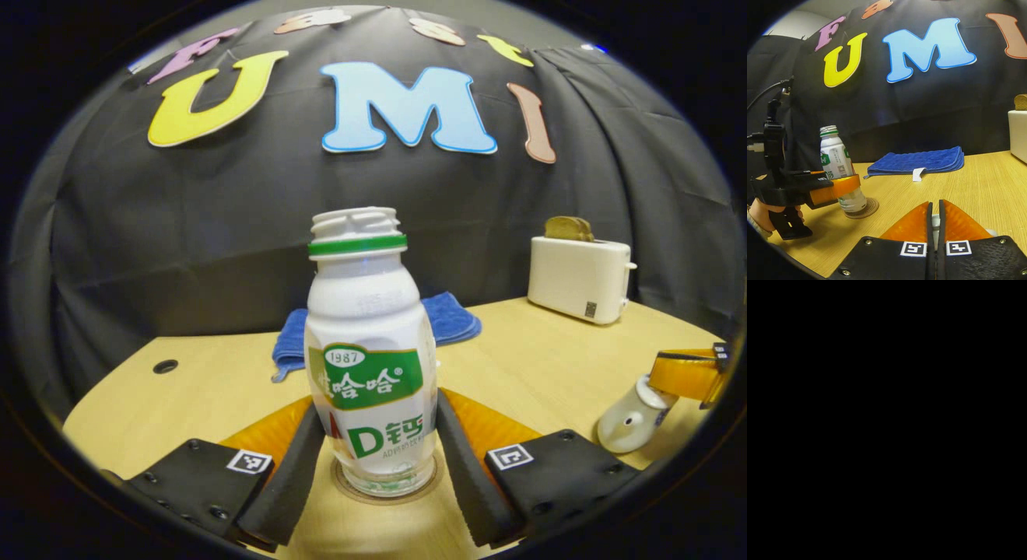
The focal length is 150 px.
The cloth located at x=916, y=161 has a depth from the camera of 44.4 cm.
The spot at x=934, y=50 has a depth from the camera of 42.3 cm.
The spot at x=955, y=244 has a depth from the camera of 5.4 cm.
